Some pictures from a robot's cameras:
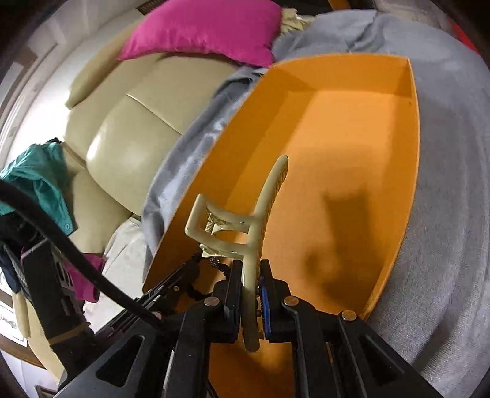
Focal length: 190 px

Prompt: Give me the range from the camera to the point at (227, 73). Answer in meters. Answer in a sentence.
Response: The depth at the point at (227, 73) is 0.353 m.

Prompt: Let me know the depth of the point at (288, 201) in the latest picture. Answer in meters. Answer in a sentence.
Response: The point at (288, 201) in the latest picture sits 0.180 m from the camera.

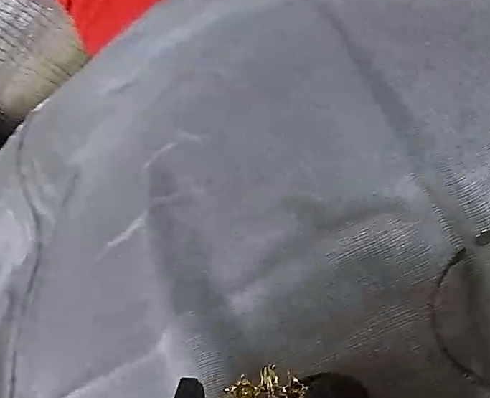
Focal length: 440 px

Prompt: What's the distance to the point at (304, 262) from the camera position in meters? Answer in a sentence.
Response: The distance between the camera and the point at (304, 262) comes out to 0.189 m.

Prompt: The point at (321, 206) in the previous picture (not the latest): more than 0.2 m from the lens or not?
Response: No.

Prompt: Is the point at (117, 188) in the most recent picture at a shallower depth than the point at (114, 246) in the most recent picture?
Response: No.

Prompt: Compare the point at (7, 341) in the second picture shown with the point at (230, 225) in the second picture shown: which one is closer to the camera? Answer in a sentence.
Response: Comparing the point at (7, 341) in the second picture shown with the point at (230, 225) in the second picture shown, the nearer to the camera is the point at (230, 225) in the second picture shown.

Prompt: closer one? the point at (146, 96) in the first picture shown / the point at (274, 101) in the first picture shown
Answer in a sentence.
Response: Of the point at (146, 96) in the first picture shown and the point at (274, 101) in the first picture shown, the one in front from the camera's view is the point at (274, 101) in the first picture shown.

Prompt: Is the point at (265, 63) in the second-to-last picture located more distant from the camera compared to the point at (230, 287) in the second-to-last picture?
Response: Yes.

